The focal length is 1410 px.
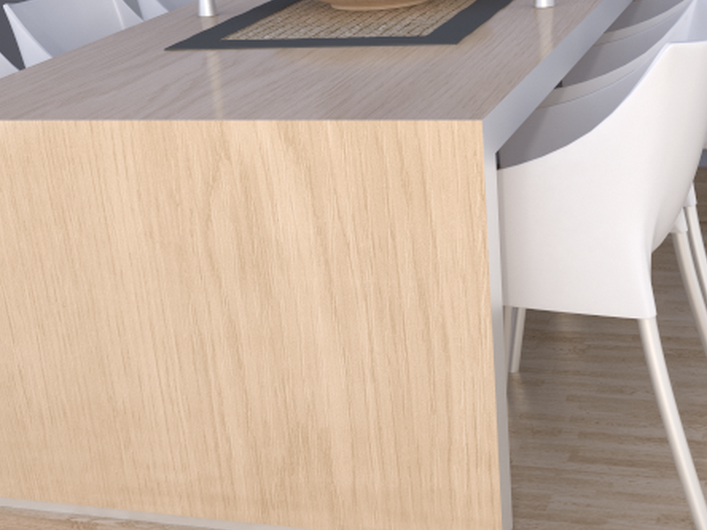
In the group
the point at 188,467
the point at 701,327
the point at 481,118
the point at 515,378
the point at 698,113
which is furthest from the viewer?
the point at 515,378

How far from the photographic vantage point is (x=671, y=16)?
306 centimetres

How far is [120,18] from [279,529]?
1.57 meters

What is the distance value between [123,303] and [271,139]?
1.33 feet

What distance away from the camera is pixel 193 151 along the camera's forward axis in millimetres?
2184

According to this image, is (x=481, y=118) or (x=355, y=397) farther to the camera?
(x=355, y=397)

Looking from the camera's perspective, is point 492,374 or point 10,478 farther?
point 10,478

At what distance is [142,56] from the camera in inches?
108

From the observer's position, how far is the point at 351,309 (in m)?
2.19

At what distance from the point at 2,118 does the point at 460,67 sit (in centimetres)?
76

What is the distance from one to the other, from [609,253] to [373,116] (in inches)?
16.9

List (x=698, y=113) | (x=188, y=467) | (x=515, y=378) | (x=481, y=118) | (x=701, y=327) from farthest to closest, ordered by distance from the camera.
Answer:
(x=515, y=378) → (x=701, y=327) → (x=188, y=467) → (x=698, y=113) → (x=481, y=118)

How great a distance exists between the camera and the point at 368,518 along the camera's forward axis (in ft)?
7.56

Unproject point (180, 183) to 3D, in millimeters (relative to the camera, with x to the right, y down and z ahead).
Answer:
(-270, -127, 2210)

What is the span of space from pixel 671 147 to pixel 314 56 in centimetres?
73

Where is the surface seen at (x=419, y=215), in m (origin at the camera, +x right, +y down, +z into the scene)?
(0.10, -0.07, 2.10)

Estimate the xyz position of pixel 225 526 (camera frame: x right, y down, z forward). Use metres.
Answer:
(-0.22, 0.45, 2.41)

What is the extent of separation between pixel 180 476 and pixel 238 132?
24.7 inches

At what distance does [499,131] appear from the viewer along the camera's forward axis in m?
2.12

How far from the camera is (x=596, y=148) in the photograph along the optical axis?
7.02 feet

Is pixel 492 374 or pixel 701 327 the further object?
pixel 701 327

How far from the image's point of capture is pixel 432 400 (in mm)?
2193

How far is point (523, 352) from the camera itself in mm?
3042
